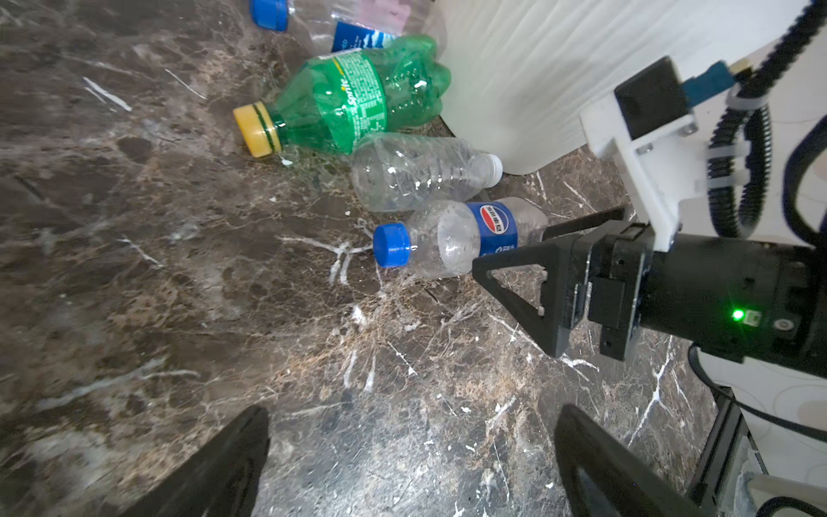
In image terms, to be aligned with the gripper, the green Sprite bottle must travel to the right.
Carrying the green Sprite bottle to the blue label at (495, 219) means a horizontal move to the right in the frame.
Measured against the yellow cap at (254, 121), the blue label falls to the right in the image.
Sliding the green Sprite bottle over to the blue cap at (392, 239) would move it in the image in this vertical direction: down.
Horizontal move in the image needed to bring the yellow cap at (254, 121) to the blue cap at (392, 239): right.
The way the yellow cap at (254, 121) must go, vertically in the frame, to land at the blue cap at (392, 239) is down.
